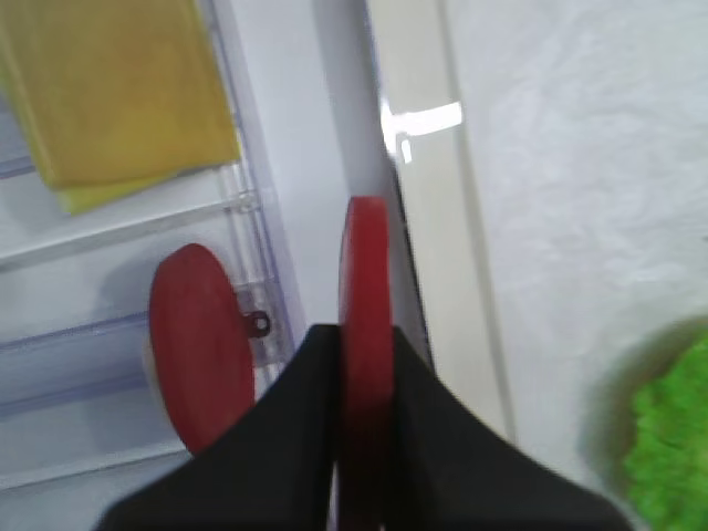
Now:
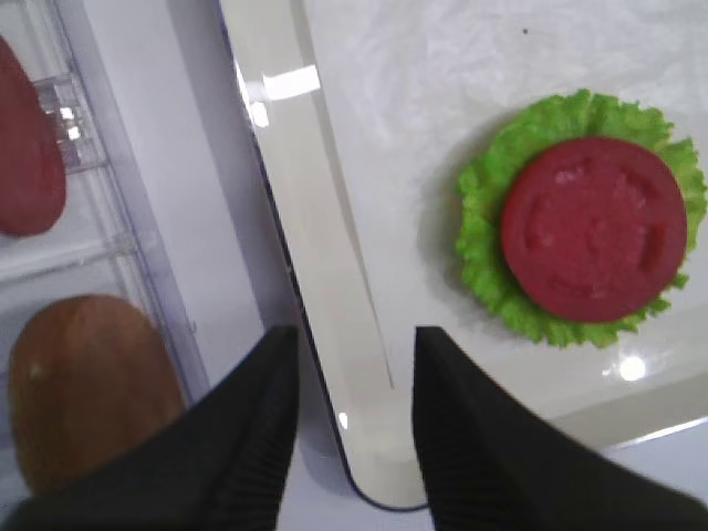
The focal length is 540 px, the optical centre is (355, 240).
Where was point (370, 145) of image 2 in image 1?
[532, 347]
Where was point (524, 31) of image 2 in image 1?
[704, 239]
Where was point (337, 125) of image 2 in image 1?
[500, 327]
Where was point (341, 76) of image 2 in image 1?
[506, 281]
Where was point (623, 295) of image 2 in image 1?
out of view
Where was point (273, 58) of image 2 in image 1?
[440, 265]
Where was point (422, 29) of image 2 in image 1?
[593, 237]
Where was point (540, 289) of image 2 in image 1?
out of view
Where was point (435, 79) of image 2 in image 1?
[605, 284]
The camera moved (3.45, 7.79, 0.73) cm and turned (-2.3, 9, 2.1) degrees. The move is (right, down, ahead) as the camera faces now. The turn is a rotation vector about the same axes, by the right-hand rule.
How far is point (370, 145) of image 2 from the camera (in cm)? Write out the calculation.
In image 1: (532, 347)
Lens distortion: small
Corrected for the turn = (532, 347) rotated by (2.3, -9, -2.1) degrees = (444, 316)
Shift in y = 316 - 145 = 171 px
Pixels from centre = 316 - 240 = 76 px
Depth = (focal length × move down - pixels from centre × move ahead) / shift = (540 × 7.79 - 76 × 0.73) / 171 = (4206.6 - 55.48) / 171 = 4151.12 / 171 = 24.3 cm
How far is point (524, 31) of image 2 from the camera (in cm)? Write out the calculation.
In image 1: (704, 239)
Lens distortion: small
Corrected for the turn = (704, 239) rotated by (2.3, -9, -2.1) degrees = (594, 208)
Shift in y = 208 - 31 = 177 px
Pixels from centre = 208 - 240 = -32 px
Depth = (focal length × move down - pixels from centre × move ahead) / shift = (540 × 7.79 - (-32) × 0.73) / 177 = (4206.6 - (-23.36)) / 177 = 4229.96 / 177 = 23.9 cm
